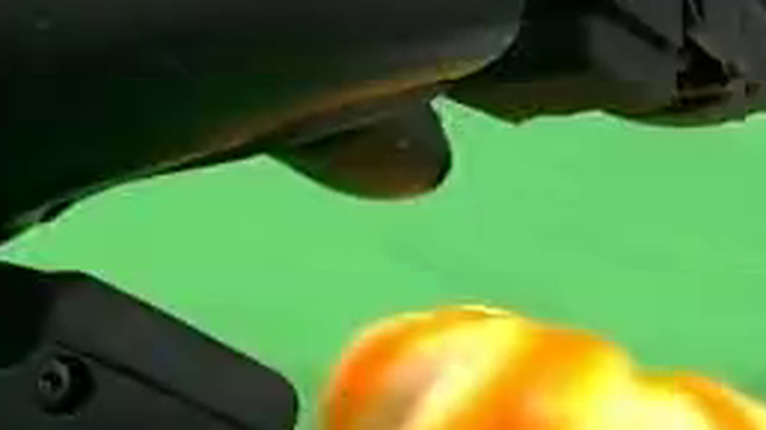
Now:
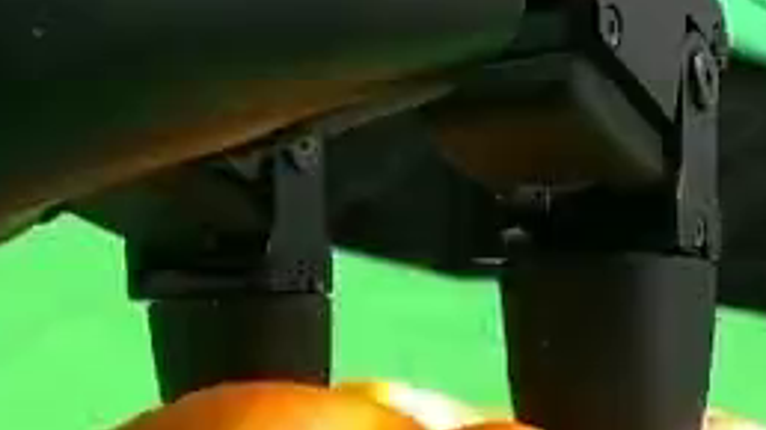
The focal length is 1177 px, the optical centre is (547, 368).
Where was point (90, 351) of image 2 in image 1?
[689, 187]
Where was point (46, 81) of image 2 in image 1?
on the gripper
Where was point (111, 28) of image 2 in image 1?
on the gripper
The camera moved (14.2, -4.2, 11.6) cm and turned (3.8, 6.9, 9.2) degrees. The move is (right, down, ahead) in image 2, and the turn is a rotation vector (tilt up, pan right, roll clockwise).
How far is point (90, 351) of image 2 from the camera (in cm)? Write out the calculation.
Match in image 1: (689, 187)
Lens distortion: small
With the camera's turn undone = (689, 187) rotated by (-3.8, -6.9, -9.2) degrees = (522, 258)
Disparity in x = 522 - 90 = 432 px
Pixels from centre = 522 - 547 = -25 px
Depth = (focal length · move right - pixels from centre · move ahead) / disparity = (1177 · 14.2 - (-25) · 11.6) / 432 = (16713.4 - (-290)) / 432 = 17003.4 / 432 = 39.4 cm
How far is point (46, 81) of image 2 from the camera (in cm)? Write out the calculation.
Match in image 1: it moves with the camera, so can't triangulate
Estimated depth ≈ 6.2 cm
